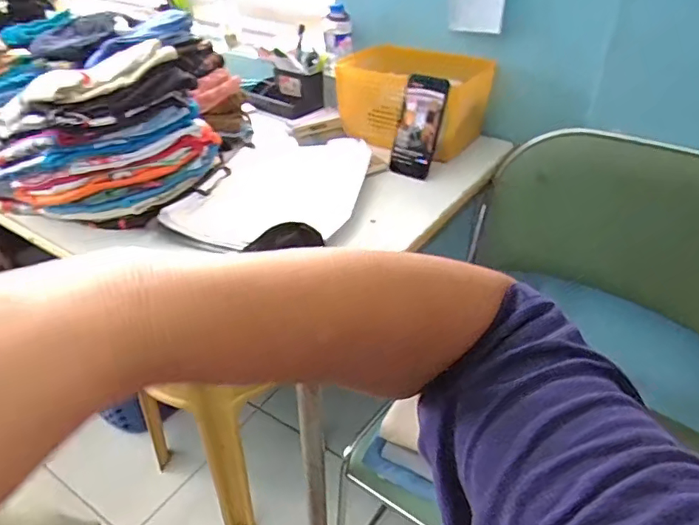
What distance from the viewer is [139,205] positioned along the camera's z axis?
72.7 cm

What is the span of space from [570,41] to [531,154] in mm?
199

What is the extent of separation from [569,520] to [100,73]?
742 mm

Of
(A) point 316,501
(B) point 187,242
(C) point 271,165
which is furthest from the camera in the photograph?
(C) point 271,165

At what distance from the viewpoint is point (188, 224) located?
746 mm

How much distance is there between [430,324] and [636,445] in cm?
9.9

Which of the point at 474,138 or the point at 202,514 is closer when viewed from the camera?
the point at 474,138

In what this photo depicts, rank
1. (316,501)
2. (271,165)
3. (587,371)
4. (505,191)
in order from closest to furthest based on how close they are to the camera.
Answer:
(587,371) → (316,501) → (271,165) → (505,191)

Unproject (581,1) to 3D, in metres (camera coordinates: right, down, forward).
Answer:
(0.340, -0.383, 0.763)

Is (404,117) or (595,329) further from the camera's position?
(595,329)

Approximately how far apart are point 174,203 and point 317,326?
648mm

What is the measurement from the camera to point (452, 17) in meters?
0.94

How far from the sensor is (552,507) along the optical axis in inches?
8.00

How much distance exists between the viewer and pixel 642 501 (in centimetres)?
18.4

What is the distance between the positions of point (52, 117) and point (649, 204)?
0.85 m

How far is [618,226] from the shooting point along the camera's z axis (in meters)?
0.90

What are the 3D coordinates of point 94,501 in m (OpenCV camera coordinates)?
(-0.571, 0.535, 1.166)

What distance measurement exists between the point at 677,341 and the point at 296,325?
32.83 inches

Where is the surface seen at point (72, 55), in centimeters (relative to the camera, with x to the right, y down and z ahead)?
(-53.0, -39.6, 99.5)

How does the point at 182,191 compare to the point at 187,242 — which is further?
the point at 182,191

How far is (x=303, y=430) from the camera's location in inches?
27.69

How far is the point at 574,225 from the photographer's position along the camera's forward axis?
0.96m

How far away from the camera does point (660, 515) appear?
178 millimetres
